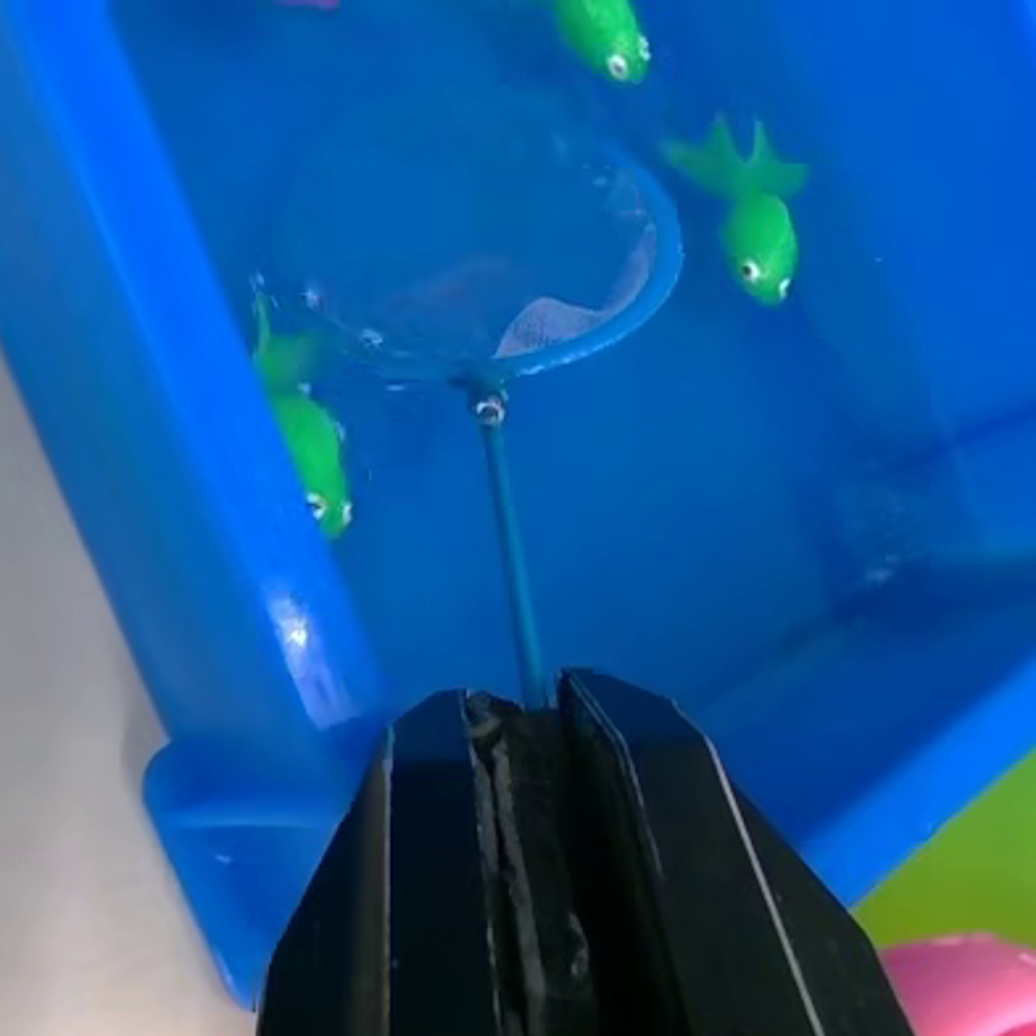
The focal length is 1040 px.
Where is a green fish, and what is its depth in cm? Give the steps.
Position in the image: (760, 243)
Edge pixels: (715, 127), (796, 265)
Size in pixels = sqrt((796 - 715)^2 + (265 - 127)^2) = 160 px
Real size ≈ 3.3 cm
Distance = focal length * real size / size in pixels = 1040 * 3.3 / 160 = 21.4 cm
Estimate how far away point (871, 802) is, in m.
0.14
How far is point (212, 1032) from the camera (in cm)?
16.4
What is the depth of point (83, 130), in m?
0.10
